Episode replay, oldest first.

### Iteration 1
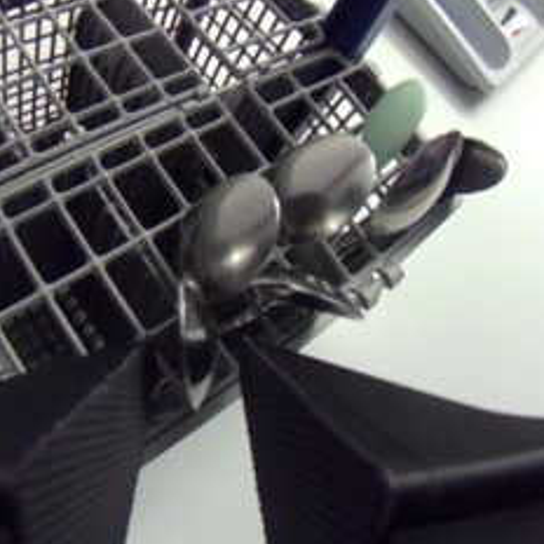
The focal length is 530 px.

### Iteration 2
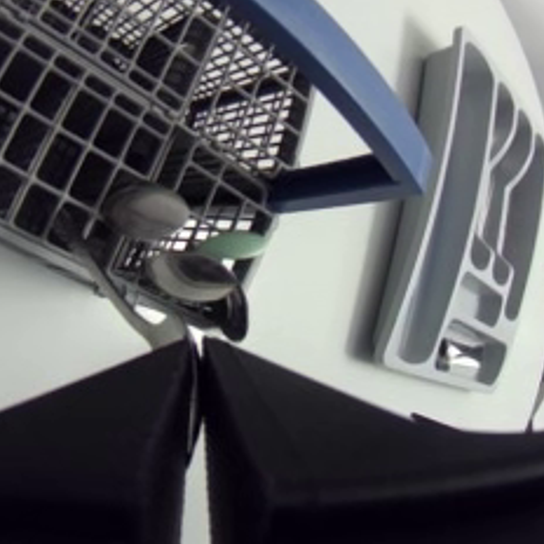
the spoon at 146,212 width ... 24 millimeters
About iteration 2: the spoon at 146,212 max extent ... 36 millimeters
